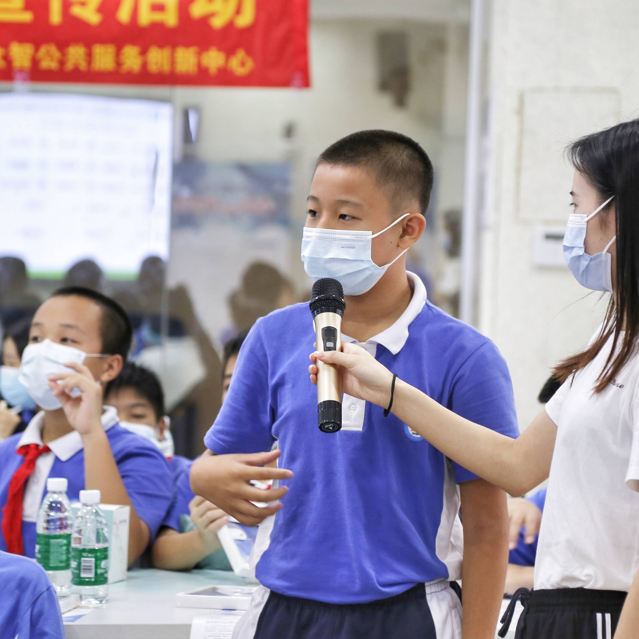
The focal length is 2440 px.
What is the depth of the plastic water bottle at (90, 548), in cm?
459.5
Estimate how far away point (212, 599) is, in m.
4.491
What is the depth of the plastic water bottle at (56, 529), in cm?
463.3
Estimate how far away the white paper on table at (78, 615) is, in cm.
446.4
